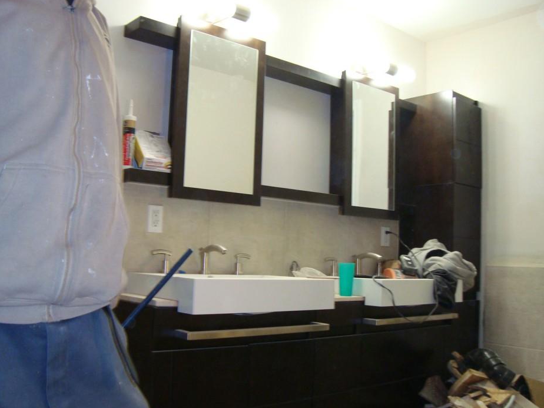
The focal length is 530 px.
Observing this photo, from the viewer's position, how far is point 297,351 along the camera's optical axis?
1.89 m

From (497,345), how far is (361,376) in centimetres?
116

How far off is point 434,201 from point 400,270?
509 millimetres

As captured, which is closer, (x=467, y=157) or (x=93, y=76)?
(x=93, y=76)

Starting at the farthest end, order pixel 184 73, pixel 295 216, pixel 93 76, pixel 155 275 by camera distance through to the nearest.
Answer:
1. pixel 295 216
2. pixel 184 73
3. pixel 155 275
4. pixel 93 76

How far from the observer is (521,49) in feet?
9.87

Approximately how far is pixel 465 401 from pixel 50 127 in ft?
6.98

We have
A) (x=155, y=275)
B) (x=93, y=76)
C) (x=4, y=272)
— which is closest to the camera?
(x=4, y=272)

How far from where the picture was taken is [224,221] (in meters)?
2.29

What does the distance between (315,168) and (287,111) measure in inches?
12.8

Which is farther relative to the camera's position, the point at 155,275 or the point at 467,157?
the point at 467,157

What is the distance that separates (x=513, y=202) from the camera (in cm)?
296

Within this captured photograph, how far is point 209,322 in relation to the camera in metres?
1.70

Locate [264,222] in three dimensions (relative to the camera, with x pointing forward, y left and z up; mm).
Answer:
(2429, 37, -86)

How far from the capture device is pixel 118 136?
3.00 feet

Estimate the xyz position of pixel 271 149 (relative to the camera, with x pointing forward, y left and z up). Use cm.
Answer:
(253, 0, 26)

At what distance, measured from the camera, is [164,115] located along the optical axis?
2.18 meters

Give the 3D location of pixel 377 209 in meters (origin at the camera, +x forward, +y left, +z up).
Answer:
(2.81, -0.56, -0.03)

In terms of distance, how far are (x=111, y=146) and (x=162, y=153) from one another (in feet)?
3.86

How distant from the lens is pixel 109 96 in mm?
892

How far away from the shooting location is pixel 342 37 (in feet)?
9.51

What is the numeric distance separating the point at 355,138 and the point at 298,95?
0.37m

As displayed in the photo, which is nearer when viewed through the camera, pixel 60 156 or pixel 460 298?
pixel 60 156
